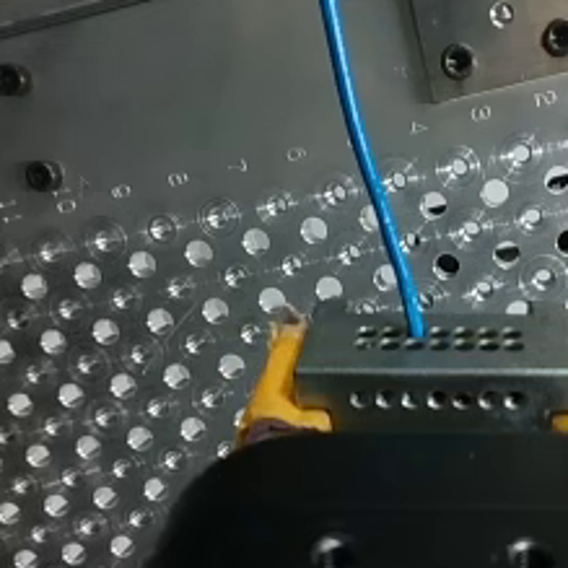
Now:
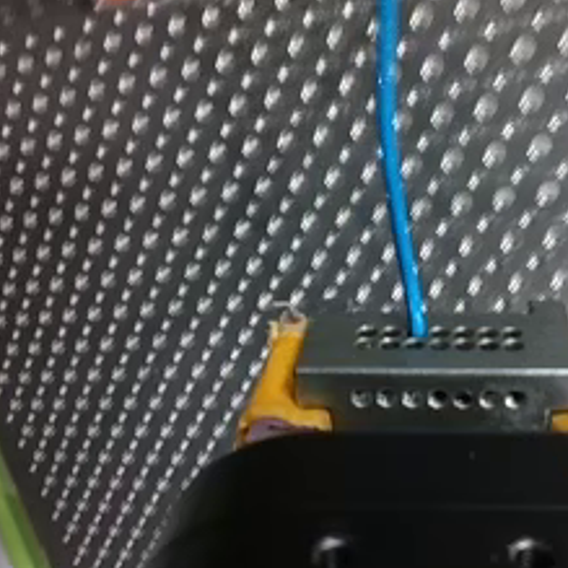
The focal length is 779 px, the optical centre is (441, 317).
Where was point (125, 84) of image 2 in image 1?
out of view
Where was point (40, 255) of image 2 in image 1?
out of view
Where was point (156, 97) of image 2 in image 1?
out of view
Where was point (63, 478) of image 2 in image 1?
out of view
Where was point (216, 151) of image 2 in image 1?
out of view
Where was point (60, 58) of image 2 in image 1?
out of view
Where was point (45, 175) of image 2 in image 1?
out of view
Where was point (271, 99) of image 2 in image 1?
out of view
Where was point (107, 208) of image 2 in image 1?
out of view
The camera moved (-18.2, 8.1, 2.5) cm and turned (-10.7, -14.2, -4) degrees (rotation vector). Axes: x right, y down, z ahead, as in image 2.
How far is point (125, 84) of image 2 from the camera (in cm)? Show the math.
Same point in image 1: out of view, so can't triangulate
Depth by eye ~ 39.3 cm
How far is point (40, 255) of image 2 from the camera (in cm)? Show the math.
Same point in image 1: out of view, so can't triangulate
Depth by eye ~ 45.6 cm
